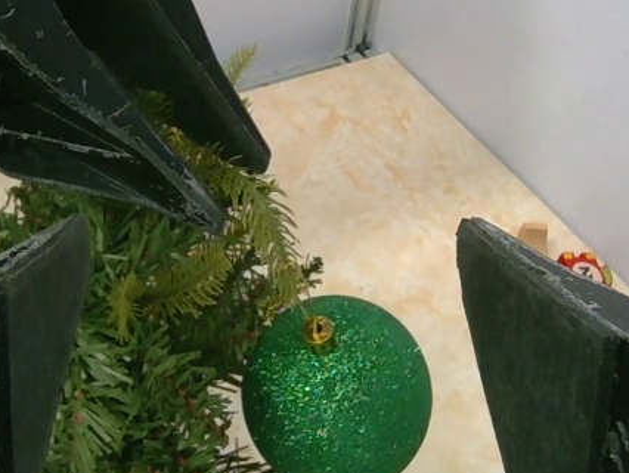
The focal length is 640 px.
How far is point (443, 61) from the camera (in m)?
0.851
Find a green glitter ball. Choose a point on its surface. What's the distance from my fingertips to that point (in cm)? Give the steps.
Where the fingertips would meet: at (272, 233), depth ≈ 14.9 cm
Green glitter ball: at (334, 383), depth ≈ 23.3 cm
Forward = object depth - fingertip depth = 23.3 - 14.9 = 8.4 cm
Right of the fingertips ≈ 2.0 cm
Down from the fingertips ≈ 6.7 cm
Distance = √(forward² + right² + down²) = √(8.4² + 2.0² + 6.7²) = 10.9 cm
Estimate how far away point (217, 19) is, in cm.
85.5
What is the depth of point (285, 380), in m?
0.237
